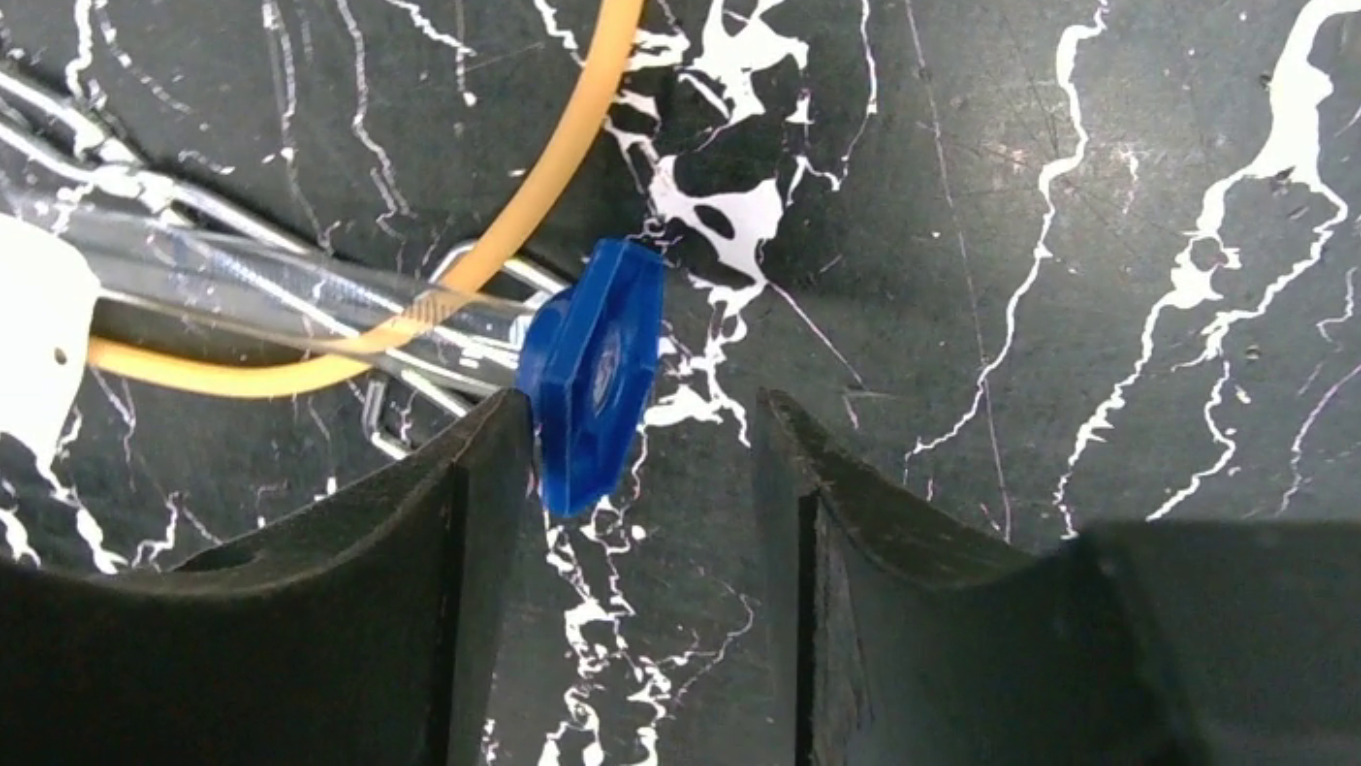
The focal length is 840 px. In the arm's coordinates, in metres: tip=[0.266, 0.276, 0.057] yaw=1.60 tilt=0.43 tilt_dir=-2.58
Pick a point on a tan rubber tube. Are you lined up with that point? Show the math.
Tan rubber tube: pixel (196, 377)
Spot straight below the gripper: (686, 298)
Error right in the image ≈ -0.129 m
Error up in the image ≈ -0.033 m
Image right, in the arm's axes = (cos(yaw), sin(yaw)) = (cos(1.60), sin(1.60)) = (-0.029, 1.000)
Image up, in the arm's axes = (-sin(yaw), cos(yaw)) = (-1.000, -0.029)
Move = error right · image right + error up · image up = -0.129 · (-0.029, 1.000) + (-0.033) · (-1.000, -0.029) = (0.037, -0.128) m
Goal = tip + move = (0.266, 0.276) + (0.037, -0.128) = (0.303, 0.148) m
Length of the move = √(0.037² + (-0.128)²) = 0.133 m
Lined up (within 0.02 m)? 0.133 ≥ 0.02, so no
